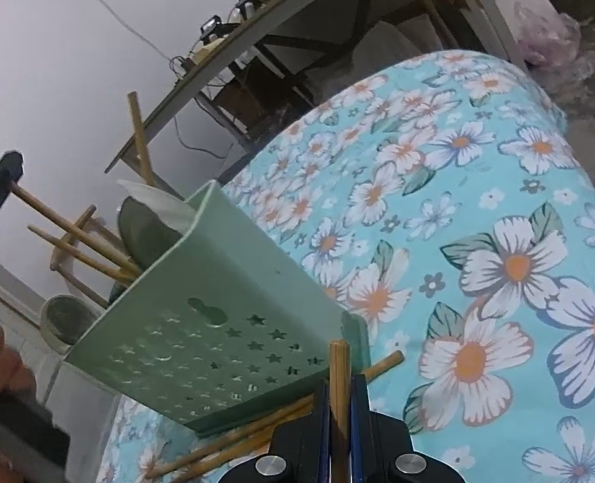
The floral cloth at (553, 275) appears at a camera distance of 6.5 inches.
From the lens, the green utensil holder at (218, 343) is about 8.2 inches away.
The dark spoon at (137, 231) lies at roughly 7.5 inches from the camera.
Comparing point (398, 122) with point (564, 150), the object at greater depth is point (398, 122).
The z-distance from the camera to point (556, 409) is 4.9 inches.
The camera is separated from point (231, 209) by 7.8 inches.
